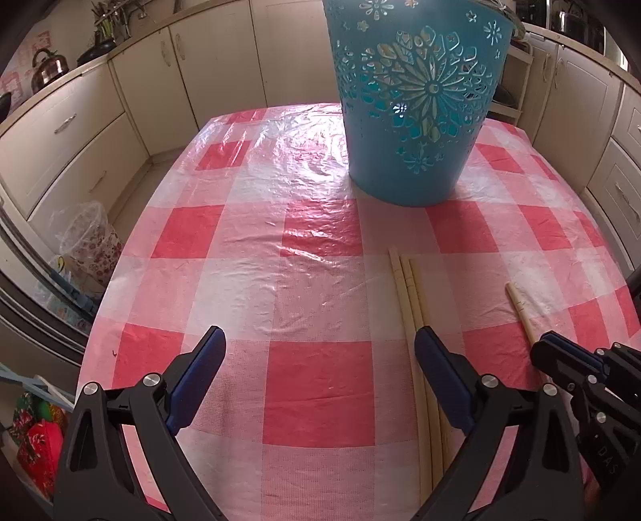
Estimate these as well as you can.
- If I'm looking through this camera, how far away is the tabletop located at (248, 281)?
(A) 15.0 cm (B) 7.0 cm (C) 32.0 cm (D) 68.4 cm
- (A) 15.0 cm
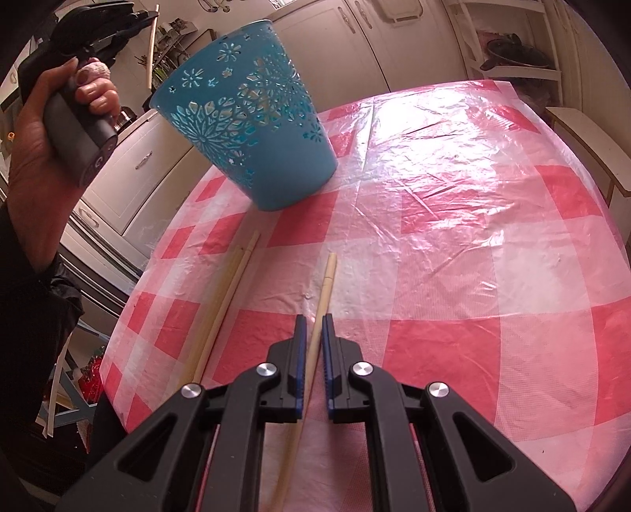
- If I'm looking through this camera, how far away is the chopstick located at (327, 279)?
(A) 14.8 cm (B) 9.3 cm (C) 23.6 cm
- (A) 14.8 cm
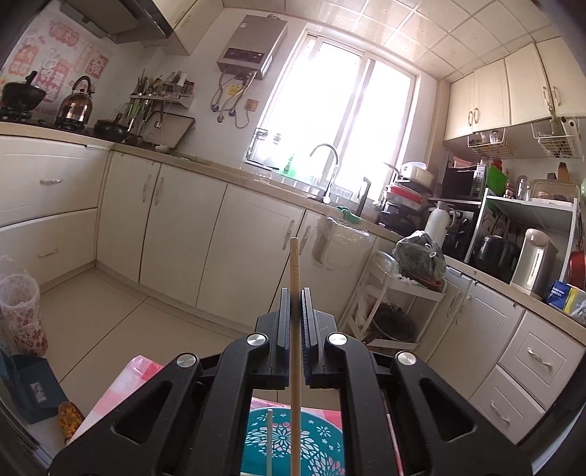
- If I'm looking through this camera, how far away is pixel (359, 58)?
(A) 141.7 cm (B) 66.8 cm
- (A) 141.7 cm
